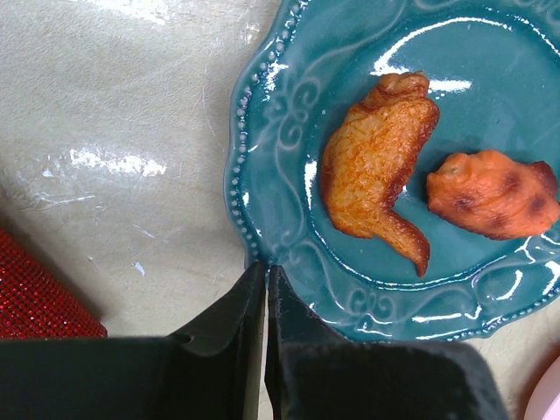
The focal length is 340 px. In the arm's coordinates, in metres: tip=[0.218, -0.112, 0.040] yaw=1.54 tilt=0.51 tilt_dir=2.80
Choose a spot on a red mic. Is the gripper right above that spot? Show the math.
Red mic: at (35, 297)
Going straight down, the gripper lands at: (259, 240)
Gap right in the picture ≈ -0.096 m
Gap up in the picture ≈ -0.009 m
Picture right, in the arm's axes = (cos(yaw), sin(yaw)) = (cos(1.54), sin(1.54)) = (0.031, 1.000)
Picture up, in the arm's axes = (-sin(yaw), cos(yaw)) = (-1.000, 0.031)
Move = gap right × picture right + gap up × picture up = -0.096 × (0.031, 1.000) + (-0.009) × (-1.000, 0.031) = (0.006, -0.096) m
New position = tip + move = (0.218, -0.112) + (0.006, -0.096) = (0.224, -0.208) m
Length of the move = √(0.006² + (-0.096)²) = 0.096 m
Lined up (within 0.02 m)? 0.096 ≥ 0.02, so no
